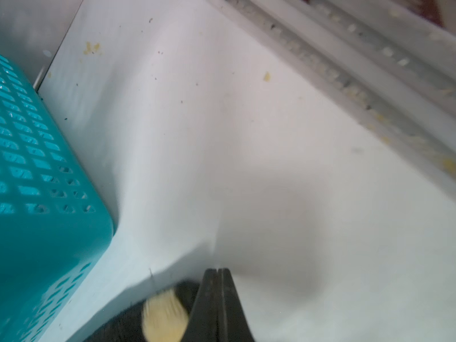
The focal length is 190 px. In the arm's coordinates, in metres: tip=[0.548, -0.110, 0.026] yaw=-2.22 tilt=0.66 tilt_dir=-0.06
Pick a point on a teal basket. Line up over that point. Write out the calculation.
Teal basket: pixel (27, 222)
Going straight down, the gripper lands at: (221, 271)
Error right in the image ~ -0.069 m
Error up in the image ~ 0.028 m
Image right, in the arm's axes = (cos(yaw), sin(yaw)) = (cos(-2.22), sin(-2.22)) = (-0.605, -0.797)
Image up, in the arm's axes = (-sin(yaw), cos(yaw)) = (0.797, -0.605)
Move = error right * image right + error up * image up = -0.069 * (-0.605, -0.797) + 0.028 * (0.797, -0.605) = (0.064, 0.038) m
Target = tip + move = (0.548, -0.110) + (0.064, 0.038) = (0.612, -0.072) m
Distance to move = sqrt(0.064**2 + 0.038**2) = 0.074 m
Already lined up (within 0.02 m)? 0.074 >= 0.02, so no
